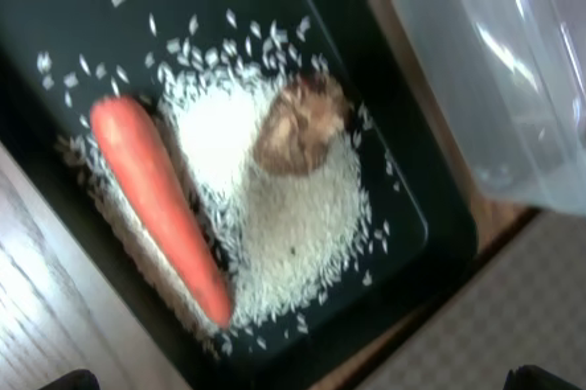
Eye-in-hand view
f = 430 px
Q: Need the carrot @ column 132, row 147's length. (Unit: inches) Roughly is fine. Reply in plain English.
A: Tip to tip, the carrot @ column 132, row 147 measures about 5 in.
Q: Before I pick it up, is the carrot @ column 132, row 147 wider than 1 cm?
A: Yes.
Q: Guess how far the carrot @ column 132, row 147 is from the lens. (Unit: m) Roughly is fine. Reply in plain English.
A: Looking through the camera, the carrot @ column 132, row 147 is about 0.21 m away.
